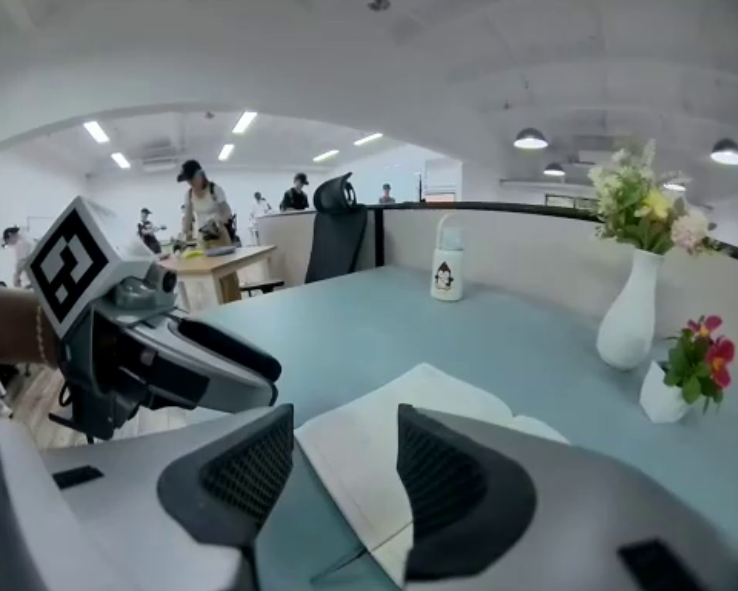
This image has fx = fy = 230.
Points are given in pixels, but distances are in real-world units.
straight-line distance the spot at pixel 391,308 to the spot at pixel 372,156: 5.75 metres
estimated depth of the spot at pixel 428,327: 0.46 metres
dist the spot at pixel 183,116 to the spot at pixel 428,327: 5.10 metres
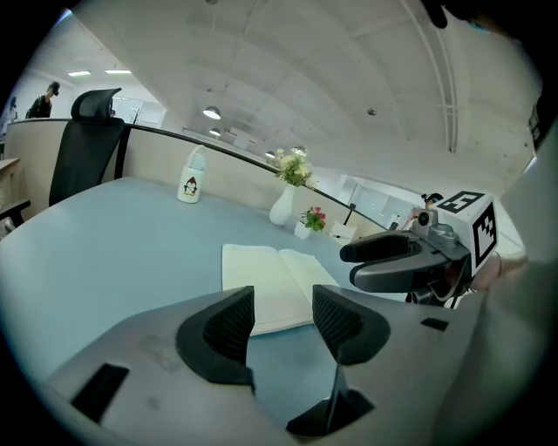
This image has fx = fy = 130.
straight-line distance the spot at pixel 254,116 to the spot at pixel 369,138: 4.11 metres
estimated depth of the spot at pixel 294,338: 0.15 metres
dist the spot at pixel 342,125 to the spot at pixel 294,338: 4.90 metres
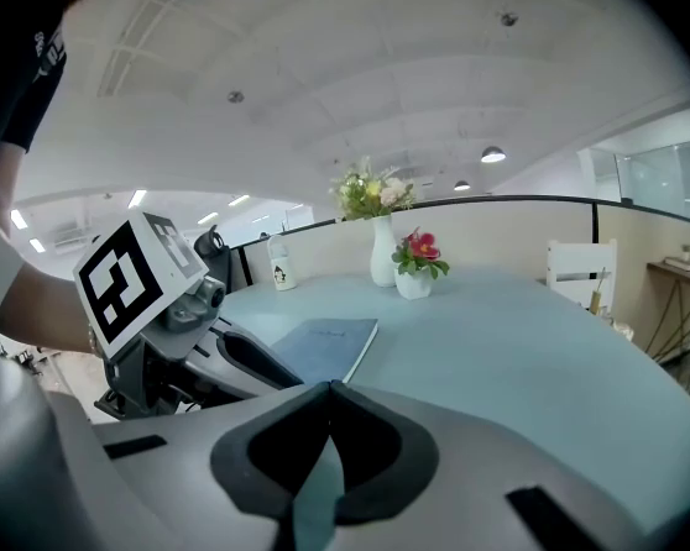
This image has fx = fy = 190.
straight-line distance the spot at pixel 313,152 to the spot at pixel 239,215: 2.78 metres
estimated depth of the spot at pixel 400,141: 4.07 metres
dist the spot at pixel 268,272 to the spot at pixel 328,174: 4.60 metres
